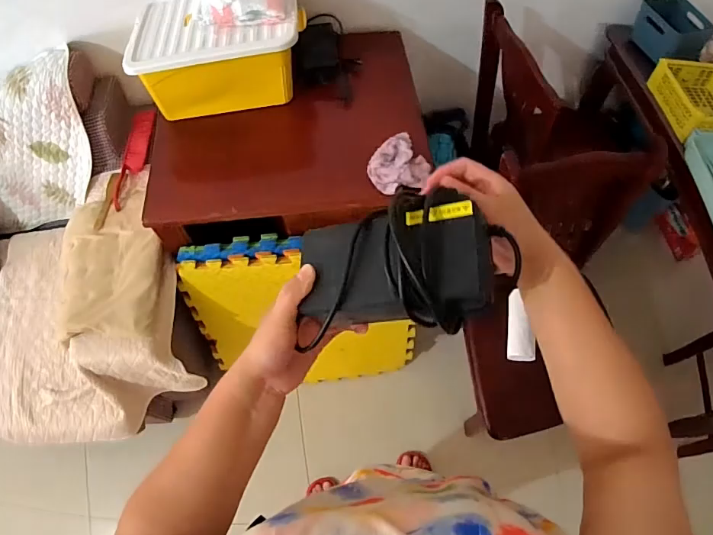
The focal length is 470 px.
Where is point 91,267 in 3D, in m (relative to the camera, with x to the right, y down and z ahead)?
(-0.676, 0.013, 1.062)

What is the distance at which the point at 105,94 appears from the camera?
3.523ft

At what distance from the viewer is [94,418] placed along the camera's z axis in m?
1.062

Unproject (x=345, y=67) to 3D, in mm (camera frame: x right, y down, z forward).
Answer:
(-25, -487, 1071)

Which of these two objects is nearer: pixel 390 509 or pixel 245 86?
pixel 390 509

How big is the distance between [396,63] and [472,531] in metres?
1.028

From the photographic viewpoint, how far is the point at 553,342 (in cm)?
42.0

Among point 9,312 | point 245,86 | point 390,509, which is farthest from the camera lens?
point 9,312

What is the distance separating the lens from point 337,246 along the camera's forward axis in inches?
15.78

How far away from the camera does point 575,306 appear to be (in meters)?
0.402

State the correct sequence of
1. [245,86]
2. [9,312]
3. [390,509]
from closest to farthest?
[390,509], [245,86], [9,312]

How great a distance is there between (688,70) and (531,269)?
1.148m

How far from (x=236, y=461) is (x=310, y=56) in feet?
3.228

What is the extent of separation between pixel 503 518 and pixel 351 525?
114mm

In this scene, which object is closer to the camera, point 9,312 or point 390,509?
point 390,509

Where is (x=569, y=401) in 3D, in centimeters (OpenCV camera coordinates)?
(20.7, 13.3, 41.0)

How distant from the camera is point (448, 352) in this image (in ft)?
5.197

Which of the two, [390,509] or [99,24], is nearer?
[390,509]

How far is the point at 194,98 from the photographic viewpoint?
978 mm

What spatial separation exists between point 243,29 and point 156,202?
42.3 cm

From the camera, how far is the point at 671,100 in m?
1.001

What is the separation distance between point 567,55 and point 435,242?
4.404ft

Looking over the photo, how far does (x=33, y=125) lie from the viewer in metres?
1.035
